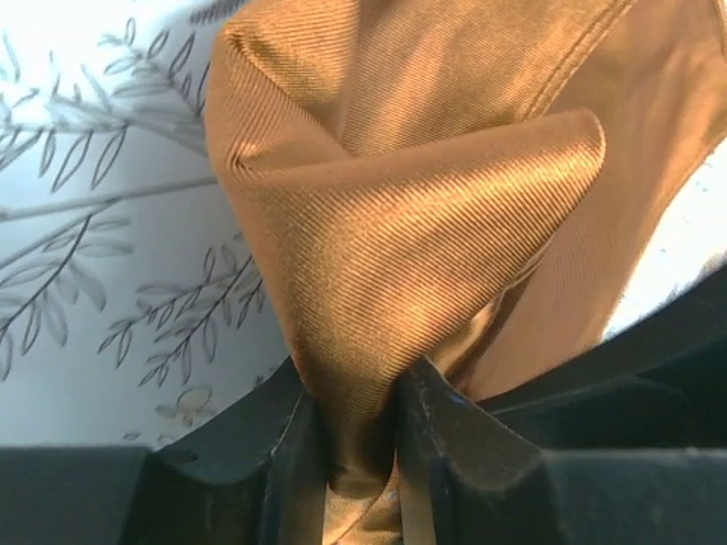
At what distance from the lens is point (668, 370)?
0.543ft

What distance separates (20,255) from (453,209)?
0.234 feet

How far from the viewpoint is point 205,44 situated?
0.100 meters

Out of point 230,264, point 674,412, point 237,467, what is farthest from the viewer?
point 674,412

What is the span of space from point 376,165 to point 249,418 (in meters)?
0.046

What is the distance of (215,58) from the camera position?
3.80 inches

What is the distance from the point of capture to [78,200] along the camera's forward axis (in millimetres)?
96

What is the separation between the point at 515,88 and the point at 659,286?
253 millimetres

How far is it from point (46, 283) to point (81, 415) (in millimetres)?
29

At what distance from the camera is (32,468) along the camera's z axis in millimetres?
33

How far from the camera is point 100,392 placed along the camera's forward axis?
0.370 feet

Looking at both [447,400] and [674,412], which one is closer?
[447,400]

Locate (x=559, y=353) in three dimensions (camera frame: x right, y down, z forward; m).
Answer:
(0.069, 0.029, 0.209)

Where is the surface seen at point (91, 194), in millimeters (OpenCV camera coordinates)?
(-44, -13, 97)

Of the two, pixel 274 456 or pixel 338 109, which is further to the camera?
pixel 338 109

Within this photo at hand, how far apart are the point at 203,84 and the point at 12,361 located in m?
0.057

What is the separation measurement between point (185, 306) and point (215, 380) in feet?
0.073

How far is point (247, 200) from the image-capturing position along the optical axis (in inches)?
3.87

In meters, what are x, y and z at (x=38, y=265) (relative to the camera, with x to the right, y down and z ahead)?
(-0.052, -0.001, 0.095)

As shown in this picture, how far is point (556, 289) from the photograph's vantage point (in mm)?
197

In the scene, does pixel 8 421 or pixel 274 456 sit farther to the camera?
pixel 8 421

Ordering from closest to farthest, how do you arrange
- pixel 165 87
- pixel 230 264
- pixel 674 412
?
pixel 165 87 → pixel 230 264 → pixel 674 412

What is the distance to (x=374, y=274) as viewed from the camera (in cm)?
10.4
